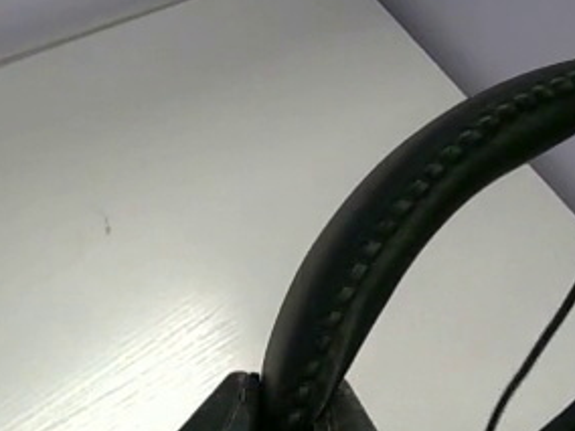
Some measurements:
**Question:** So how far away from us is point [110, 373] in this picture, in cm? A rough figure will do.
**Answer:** 62 centimetres

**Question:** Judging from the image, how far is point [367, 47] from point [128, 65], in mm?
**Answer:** 280 millimetres

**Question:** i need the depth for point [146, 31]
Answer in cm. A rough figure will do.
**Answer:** 83 centimetres

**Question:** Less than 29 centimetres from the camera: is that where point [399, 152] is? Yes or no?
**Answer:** yes

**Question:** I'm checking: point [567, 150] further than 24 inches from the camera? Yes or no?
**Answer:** yes

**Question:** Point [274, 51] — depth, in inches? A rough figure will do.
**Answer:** 34 inches

